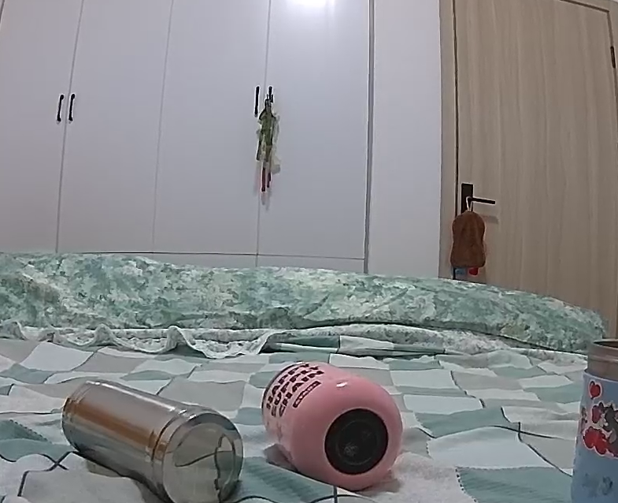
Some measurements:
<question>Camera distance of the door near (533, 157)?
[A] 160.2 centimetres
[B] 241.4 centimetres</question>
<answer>[B] 241.4 centimetres</answer>
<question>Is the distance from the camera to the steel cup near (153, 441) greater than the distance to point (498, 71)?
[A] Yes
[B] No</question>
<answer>[B] No</answer>
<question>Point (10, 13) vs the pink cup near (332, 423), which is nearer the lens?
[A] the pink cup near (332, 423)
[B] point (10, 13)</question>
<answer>[A] the pink cup near (332, 423)</answer>
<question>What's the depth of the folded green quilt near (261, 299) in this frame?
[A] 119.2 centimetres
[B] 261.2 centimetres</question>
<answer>[A] 119.2 centimetres</answer>
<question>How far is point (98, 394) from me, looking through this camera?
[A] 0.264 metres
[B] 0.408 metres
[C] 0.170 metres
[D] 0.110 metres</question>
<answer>[B] 0.408 metres</answer>
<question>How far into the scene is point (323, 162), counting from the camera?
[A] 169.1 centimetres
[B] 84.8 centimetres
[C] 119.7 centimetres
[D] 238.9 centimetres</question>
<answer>[D] 238.9 centimetres</answer>
